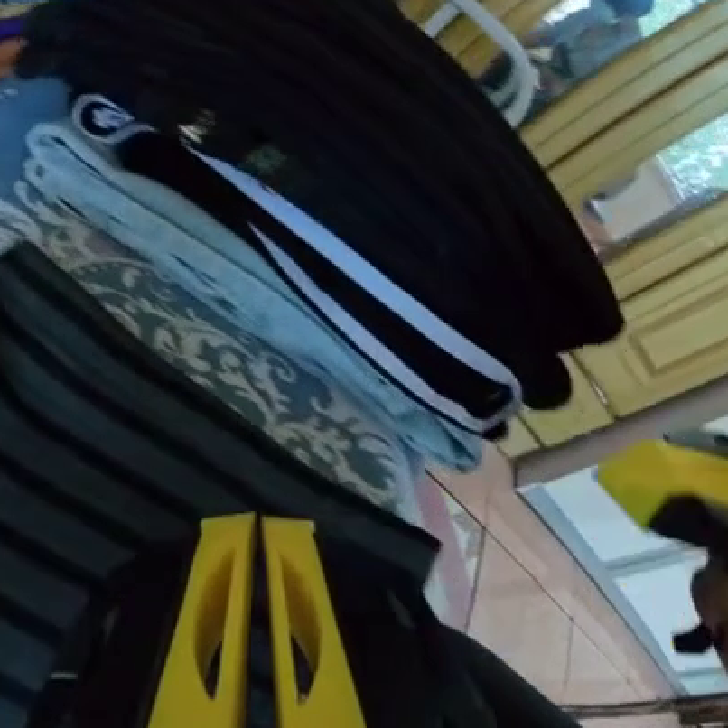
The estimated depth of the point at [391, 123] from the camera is 32.7 centimeters.
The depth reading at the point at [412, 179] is 35.0 centimeters.
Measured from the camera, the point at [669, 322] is 147.5 centimeters away.
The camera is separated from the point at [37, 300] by 26.4 centimeters.
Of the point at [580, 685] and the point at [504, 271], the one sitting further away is the point at [580, 685].
